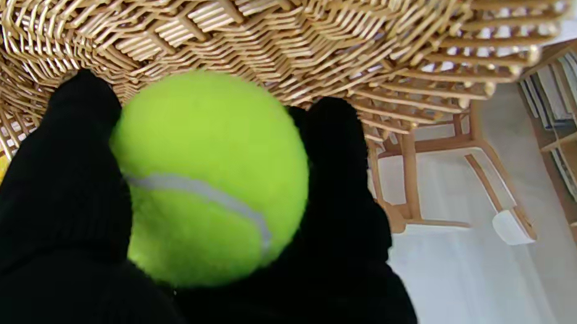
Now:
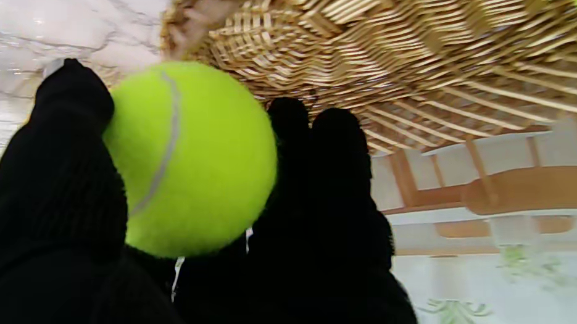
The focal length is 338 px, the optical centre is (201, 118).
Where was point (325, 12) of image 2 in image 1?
[119, 48]
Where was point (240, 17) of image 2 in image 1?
[39, 40]
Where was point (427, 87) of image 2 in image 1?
hidden
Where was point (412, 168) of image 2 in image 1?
hidden
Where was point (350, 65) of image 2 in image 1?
hidden
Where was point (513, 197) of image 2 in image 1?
hidden
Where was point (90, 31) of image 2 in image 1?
out of view
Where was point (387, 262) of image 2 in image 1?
on the gripper
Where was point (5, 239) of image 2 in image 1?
on the gripper
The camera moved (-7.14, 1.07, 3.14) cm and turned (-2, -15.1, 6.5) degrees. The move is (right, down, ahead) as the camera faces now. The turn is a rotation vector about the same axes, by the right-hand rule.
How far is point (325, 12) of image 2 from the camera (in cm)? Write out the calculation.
In image 1: (119, 48)
Lens distortion: small
With the camera's turn undone = (119, 48) rotated by (2, 15.1, -6.5) degrees = (201, 42)
Shift in x = 201 - 325 = -124 px
Pixels from centre = 201 - 201 = 0 px
Depth = (focal length * move right - pixels from centre * move ahead) / shift = (338 * (-7.14) - 0 * 3.14) / (-124) = (-2413.32 - 0) / (-124) = -2413.32 / (-124) = 19.5 cm
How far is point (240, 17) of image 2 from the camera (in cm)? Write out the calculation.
In image 1: (39, 40)
Lens distortion: small
With the camera's turn undone = (39, 40) rotated by (2, 15.1, -6.5) degrees = (130, 47)
Shift in x = 130 - 240 = -110 px
Pixels from centre = 130 - 201 = -71 px
Depth = (focal length * move right - pixels from centre * move ahead) / shift = (338 * (-7.14) - (-71) * 3.14) / (-110) = (-2413.32 - (-222.94)) / (-110) = -2190.38 / (-110) = 19.9 cm
